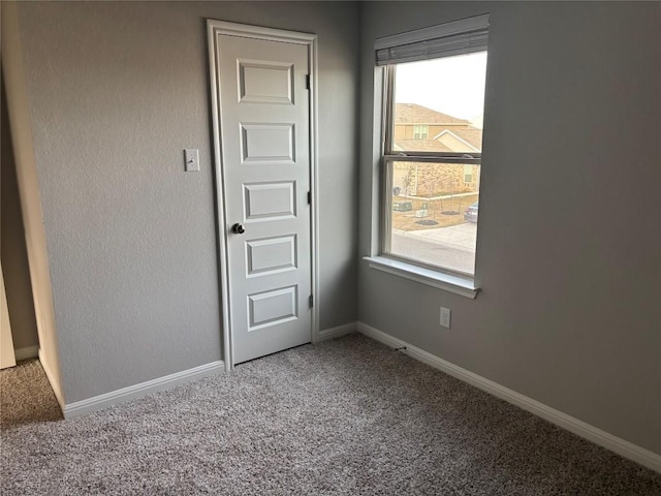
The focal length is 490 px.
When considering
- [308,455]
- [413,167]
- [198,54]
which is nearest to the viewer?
[308,455]

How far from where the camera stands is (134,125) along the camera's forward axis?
2.50 metres

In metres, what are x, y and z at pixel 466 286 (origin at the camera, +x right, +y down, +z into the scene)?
(0.76, 0.22, 2.77)

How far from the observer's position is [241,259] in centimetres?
300

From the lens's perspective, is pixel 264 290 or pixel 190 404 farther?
pixel 264 290

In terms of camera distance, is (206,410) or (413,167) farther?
(413,167)

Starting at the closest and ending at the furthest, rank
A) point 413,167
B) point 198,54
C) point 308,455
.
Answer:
1. point 308,455
2. point 198,54
3. point 413,167

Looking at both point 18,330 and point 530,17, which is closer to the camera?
point 530,17

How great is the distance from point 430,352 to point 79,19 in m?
2.60

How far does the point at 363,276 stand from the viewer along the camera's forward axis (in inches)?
139

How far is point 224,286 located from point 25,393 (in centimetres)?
125

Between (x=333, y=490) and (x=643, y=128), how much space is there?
1.92m

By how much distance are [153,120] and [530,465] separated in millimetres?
2429

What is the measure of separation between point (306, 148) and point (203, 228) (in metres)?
0.84

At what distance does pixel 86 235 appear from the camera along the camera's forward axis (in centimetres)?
245

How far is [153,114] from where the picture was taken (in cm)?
254

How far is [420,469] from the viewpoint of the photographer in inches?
84.0

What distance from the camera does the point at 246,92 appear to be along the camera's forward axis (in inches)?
112

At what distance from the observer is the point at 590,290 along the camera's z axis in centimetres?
225

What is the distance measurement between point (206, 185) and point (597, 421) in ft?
7.57

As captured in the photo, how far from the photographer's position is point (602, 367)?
2.25 m

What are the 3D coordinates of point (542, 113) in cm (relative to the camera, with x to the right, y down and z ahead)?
(100, -63, 232)

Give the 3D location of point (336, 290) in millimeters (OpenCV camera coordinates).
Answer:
(40, 304, 3504)
